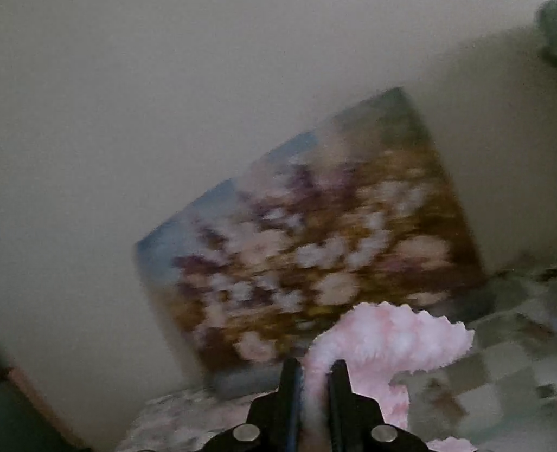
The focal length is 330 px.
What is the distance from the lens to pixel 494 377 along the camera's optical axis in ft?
1.134

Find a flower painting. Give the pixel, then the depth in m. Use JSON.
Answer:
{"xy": [304, 257], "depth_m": 0.559}

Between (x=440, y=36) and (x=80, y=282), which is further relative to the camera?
(x=80, y=282)

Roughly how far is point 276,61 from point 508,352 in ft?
1.887

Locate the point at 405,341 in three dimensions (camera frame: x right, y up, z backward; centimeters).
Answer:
(5.4, -4.8, -12.9)

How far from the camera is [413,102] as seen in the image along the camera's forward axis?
474 mm

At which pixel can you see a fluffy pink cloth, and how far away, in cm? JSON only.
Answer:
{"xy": [391, 338], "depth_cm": 12.9}

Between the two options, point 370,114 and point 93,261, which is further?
point 93,261

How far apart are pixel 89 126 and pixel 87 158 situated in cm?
7.4

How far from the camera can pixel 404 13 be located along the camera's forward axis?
0.429m

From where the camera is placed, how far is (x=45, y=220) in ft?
2.514

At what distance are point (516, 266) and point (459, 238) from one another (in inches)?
6.75

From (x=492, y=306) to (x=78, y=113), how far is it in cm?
91.5

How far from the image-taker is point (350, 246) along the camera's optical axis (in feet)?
1.741

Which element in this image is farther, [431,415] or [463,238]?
[463,238]

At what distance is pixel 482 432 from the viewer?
0.923 ft

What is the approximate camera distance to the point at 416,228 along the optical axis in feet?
1.608

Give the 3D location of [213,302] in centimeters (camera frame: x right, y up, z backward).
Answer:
(-12.8, -14.6, -63.5)

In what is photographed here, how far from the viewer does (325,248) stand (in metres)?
0.544
